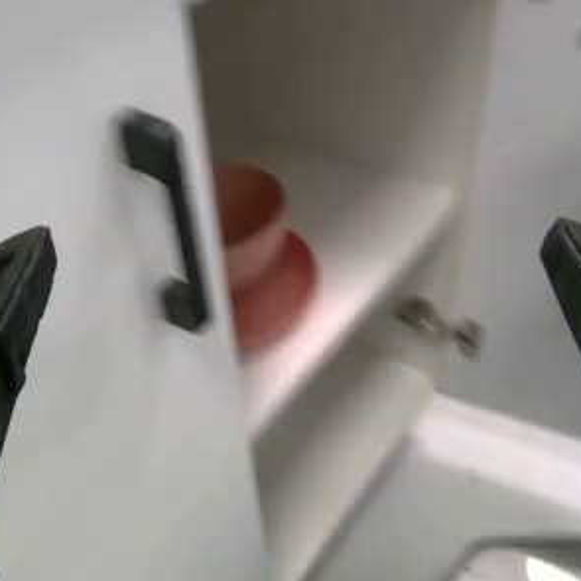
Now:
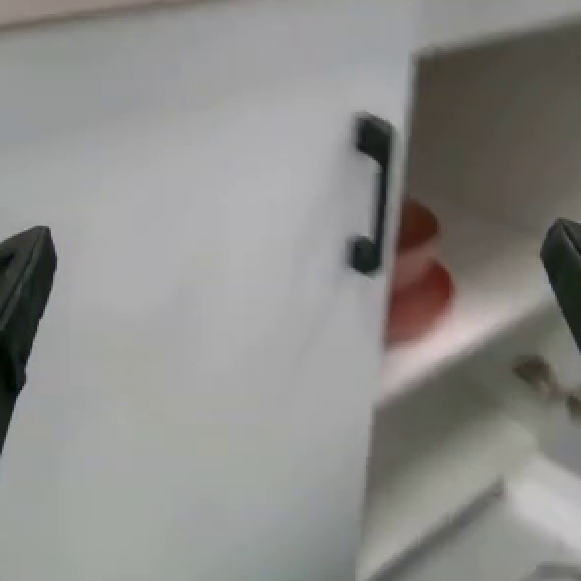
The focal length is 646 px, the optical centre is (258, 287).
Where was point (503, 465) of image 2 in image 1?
[404, 418]
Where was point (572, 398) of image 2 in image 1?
[459, 335]
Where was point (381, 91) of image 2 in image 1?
[148, 71]
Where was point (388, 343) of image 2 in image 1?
[247, 358]
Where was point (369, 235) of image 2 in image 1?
[179, 274]
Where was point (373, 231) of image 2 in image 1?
[183, 269]
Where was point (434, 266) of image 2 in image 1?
[287, 238]
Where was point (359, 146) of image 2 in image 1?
[131, 165]
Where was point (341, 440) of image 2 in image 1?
[217, 505]
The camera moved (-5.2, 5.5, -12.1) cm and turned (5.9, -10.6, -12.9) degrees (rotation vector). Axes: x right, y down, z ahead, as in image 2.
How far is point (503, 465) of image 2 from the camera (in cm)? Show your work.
Match in image 1: (404, 418)
Lens distortion: small
With the camera's turn undone = (404, 418) rotated by (-5.9, 10.6, 12.9) degrees = (497, 545)
Parallax in y = 545 - 465 = 80 px
Pixels from centre = 545 - 287 = 258 px
Depth = (focal length * move down - pixels from centre * move ahead) / parallax = (646 * 5.5 - 258 * (-12.1)) / 80 = (3553 - (-3121.8)) / 80 = 6674.8 / 80 = 83.4 cm
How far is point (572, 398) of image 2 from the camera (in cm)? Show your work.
Match in image 1: (459, 335)
Lens distortion: small
With the camera's turn undone = (459, 335) rotated by (-5.9, 10.6, 12.9) degrees = (578, 471)
Parallax in y = 471 - 398 = 73 px
Pixels from centre = 471 - 287 = 184 px
Depth = (focal length * move down - pixels from centre * move ahead) / parallax = (646 * 5.5 - 184 * (-12.1)) / 73 = (3553 - (-2226.4)) / 73 = 5779.4 / 73 = 79.2 cm
